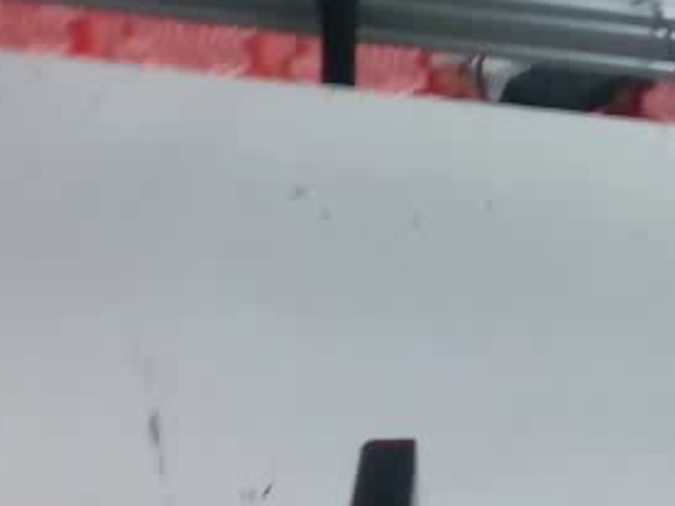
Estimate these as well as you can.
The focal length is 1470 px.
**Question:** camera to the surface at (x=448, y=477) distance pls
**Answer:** Roughly 67.1 cm.

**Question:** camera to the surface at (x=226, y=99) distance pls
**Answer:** Roughly 85.4 cm.

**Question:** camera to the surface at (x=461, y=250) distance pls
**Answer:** Roughly 76.9 cm.

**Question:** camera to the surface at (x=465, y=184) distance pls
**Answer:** Roughly 80.5 cm.

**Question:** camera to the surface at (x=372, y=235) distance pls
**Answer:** Roughly 77.6 cm.

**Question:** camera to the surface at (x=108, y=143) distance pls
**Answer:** Roughly 82.6 cm.

